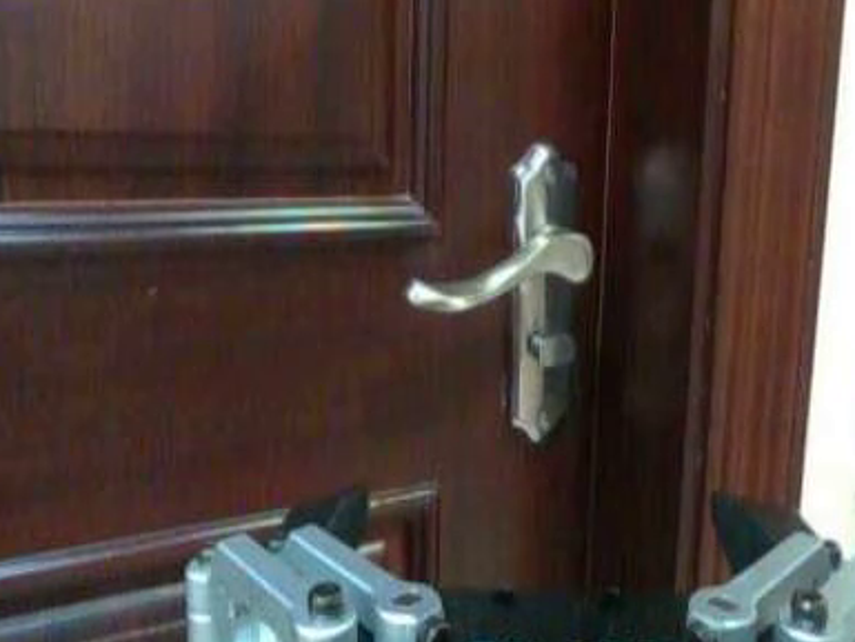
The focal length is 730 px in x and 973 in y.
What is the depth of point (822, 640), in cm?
13.7
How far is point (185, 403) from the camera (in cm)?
42.0
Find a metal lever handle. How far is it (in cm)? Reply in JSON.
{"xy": [562, 254], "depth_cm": 45.3}
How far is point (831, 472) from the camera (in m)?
0.509
